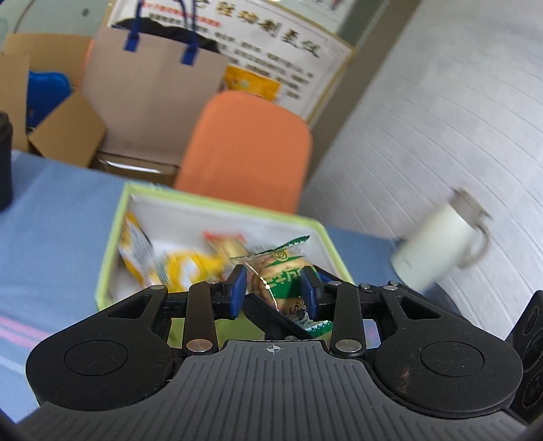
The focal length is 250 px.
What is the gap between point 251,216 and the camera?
0.340 metres

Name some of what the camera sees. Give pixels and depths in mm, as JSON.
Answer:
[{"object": "cookie packet", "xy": [283, 282], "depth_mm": 144}, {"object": "box", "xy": [217, 204], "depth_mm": 313}]

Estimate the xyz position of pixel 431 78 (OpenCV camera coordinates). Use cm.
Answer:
(53.9, -47.1, 66.9)

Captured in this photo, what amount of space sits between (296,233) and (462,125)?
2.027ft

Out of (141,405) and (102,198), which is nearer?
(141,405)

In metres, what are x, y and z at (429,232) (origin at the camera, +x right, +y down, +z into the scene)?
(0.348, 0.043, 0.501)

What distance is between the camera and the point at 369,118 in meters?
0.935

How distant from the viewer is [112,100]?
56.2cm

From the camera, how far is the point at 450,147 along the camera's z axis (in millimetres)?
600

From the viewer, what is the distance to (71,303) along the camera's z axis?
19.3 centimetres

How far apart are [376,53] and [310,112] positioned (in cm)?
40.9

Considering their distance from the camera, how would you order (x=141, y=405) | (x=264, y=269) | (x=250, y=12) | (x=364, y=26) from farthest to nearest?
1. (x=364, y=26)
2. (x=250, y=12)
3. (x=264, y=269)
4. (x=141, y=405)

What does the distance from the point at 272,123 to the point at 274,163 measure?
0.115m

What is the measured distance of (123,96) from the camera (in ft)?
1.873

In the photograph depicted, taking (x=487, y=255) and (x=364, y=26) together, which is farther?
(x=364, y=26)

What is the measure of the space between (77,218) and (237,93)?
1.681 ft

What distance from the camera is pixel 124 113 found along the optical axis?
600mm

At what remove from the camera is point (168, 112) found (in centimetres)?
65.6
